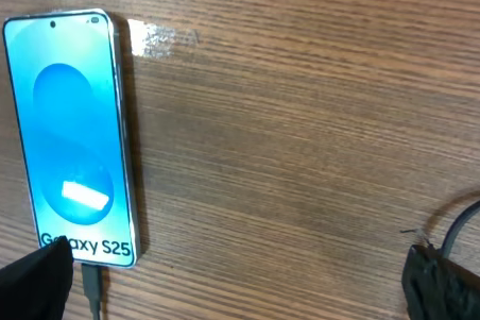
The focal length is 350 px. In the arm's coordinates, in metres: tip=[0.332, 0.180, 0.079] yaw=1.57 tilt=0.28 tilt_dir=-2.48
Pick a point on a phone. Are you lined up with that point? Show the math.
Phone: pixel (62, 45)
Where the gripper would land: (269, 166)
Gap right in the image ≈ -0.110 m
Gap up in the image ≈ 0.062 m
Image right, in the arm's axes = (cos(yaw), sin(yaw)) = (cos(1.57), sin(1.57)) = (0.001, 1.000)
Image up, in the arm's axes = (-sin(yaw), cos(yaw)) = (-1.000, 0.001)
Move = gap right × image right + gap up × image up = -0.110 × (0.001, 1.000) + 0.062 × (-1.000, 0.001) = (-0.062, -0.110) m
Target = tip + move = (0.332, 0.180) + (-0.062, -0.110) = (0.270, 0.070) m
Distance to move = √((-0.062)² + (-0.110)²) = 0.126 m
Lined up (within 0.02 m)? 0.126 ≥ 0.02, so no
